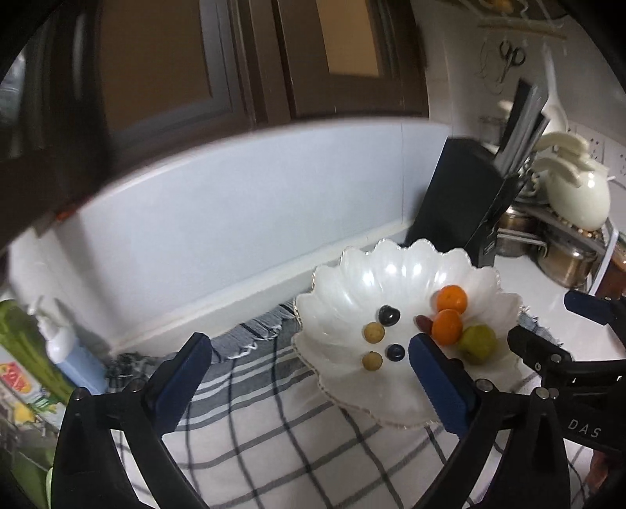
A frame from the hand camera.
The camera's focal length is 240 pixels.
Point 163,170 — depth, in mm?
225 mm
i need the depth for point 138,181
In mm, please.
214 mm
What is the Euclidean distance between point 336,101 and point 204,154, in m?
0.250 m
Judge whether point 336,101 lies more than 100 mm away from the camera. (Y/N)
Y
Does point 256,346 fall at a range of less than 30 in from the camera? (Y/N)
Y
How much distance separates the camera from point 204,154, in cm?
24.2 cm
